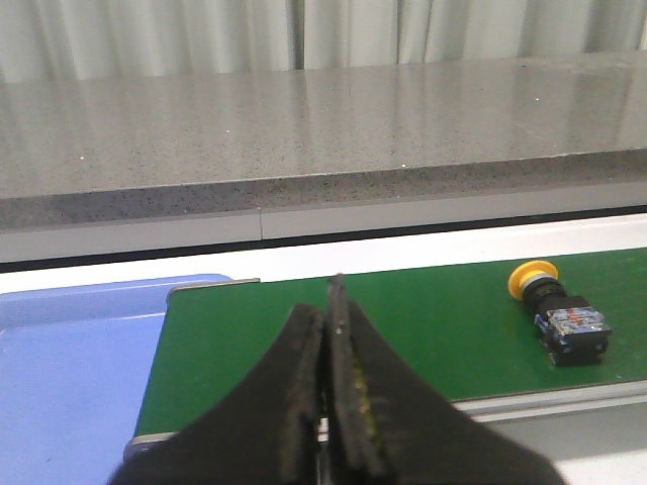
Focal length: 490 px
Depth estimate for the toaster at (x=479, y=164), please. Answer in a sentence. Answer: I'd need a view that shows the toaster, and this one doesn't.
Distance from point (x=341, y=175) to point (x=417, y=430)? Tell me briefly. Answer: Around 52.5 centimeters.
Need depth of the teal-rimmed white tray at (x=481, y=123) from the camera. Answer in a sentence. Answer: This photo doesn't show any teal-rimmed white tray.
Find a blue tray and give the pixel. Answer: (x=72, y=354)
